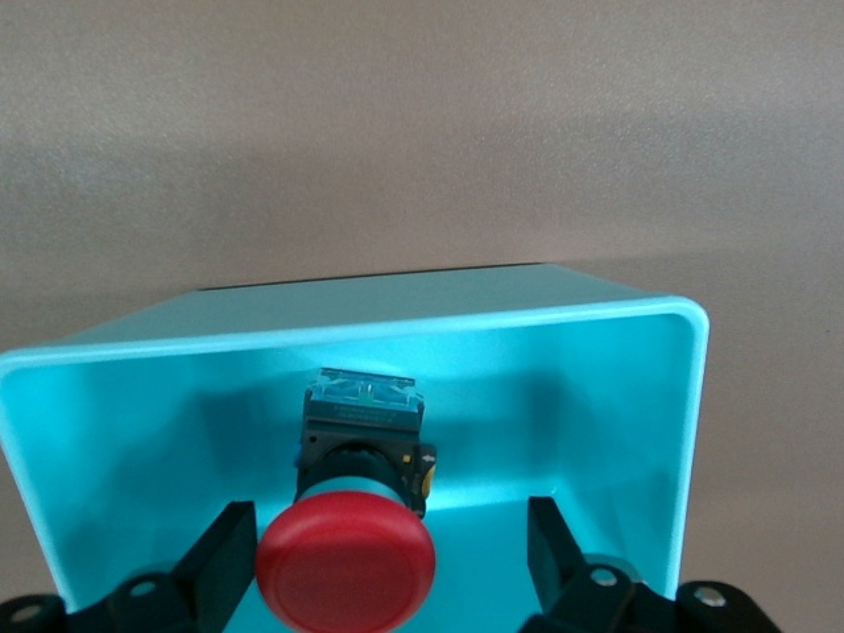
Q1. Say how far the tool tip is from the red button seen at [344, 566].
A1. 6.2 cm

